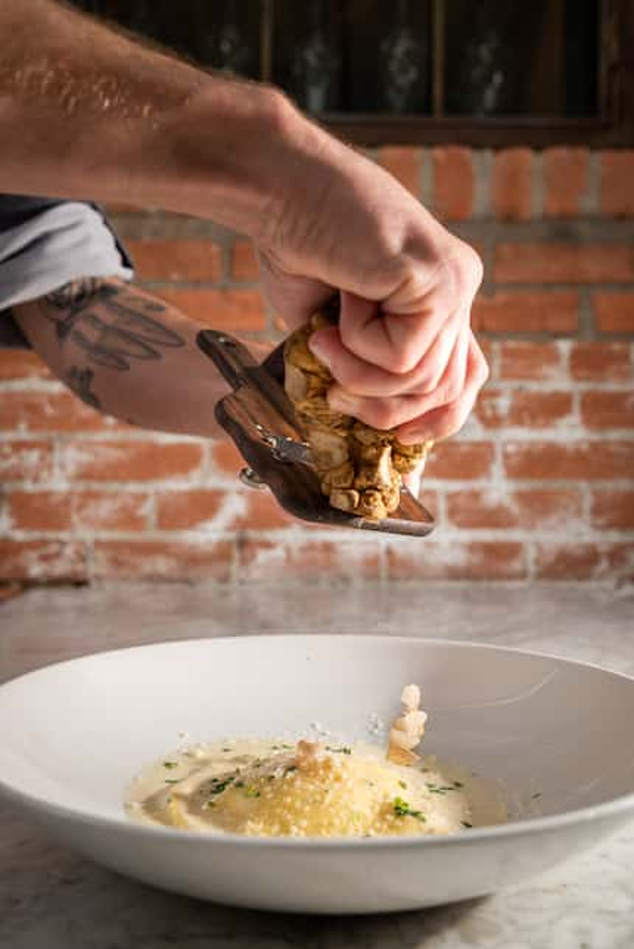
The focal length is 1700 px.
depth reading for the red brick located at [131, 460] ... 2.39 m
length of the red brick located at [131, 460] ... 0.20 m
